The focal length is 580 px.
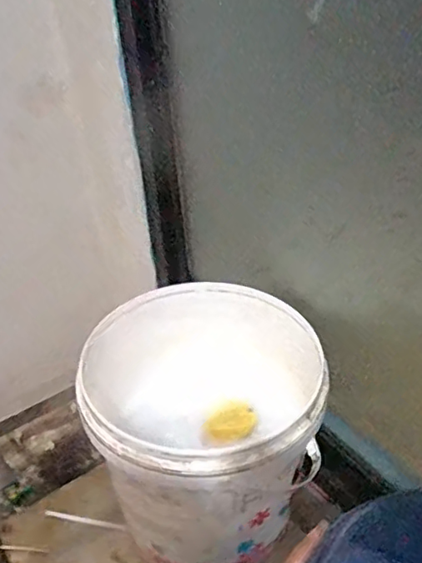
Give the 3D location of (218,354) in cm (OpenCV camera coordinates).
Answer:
(1.1, 11.3, 87.9)

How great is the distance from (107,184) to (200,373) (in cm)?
58.1

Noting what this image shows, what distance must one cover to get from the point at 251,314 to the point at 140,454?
31.7cm

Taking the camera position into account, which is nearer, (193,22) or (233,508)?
(233,508)

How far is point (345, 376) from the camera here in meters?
0.784

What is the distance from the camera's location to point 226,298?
85.3 cm

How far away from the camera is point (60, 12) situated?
3.358 feet

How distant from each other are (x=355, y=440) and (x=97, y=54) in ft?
2.795

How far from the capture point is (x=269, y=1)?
0.865 metres

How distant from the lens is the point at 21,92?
1062mm

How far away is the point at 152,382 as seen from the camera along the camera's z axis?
0.855 metres

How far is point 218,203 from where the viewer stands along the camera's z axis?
954mm

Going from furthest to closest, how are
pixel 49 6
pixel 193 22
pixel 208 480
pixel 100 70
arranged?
pixel 100 70 > pixel 49 6 > pixel 193 22 > pixel 208 480

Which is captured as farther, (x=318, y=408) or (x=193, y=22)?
(x=193, y=22)

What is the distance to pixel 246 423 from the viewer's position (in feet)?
2.801

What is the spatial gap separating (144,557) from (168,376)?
0.263 m

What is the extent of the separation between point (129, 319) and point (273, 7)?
50.4 centimetres

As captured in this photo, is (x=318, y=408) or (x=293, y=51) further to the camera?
(x=293, y=51)

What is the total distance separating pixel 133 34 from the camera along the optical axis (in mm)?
871

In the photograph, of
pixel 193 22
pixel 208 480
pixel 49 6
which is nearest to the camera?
pixel 208 480

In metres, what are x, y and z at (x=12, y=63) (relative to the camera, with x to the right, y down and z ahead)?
(-0.330, -0.360, 1.009)

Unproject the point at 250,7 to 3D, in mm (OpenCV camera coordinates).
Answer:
(59, -396, 871)

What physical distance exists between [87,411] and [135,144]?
0.476 m
